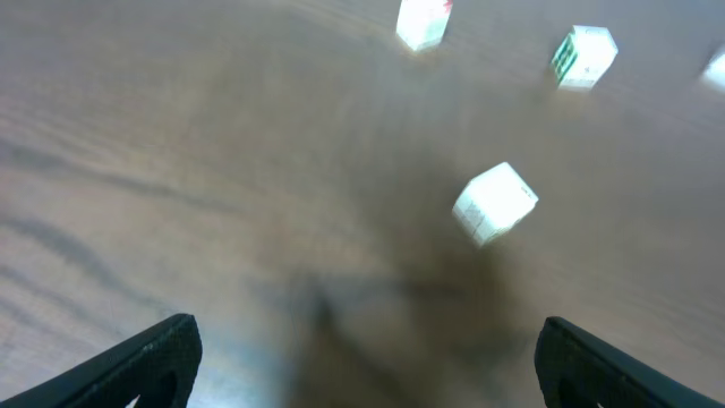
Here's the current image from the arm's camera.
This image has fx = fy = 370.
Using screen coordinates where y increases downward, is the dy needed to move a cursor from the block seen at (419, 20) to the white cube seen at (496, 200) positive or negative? positive
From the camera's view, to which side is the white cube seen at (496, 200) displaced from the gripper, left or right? right
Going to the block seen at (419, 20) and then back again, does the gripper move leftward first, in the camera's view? no
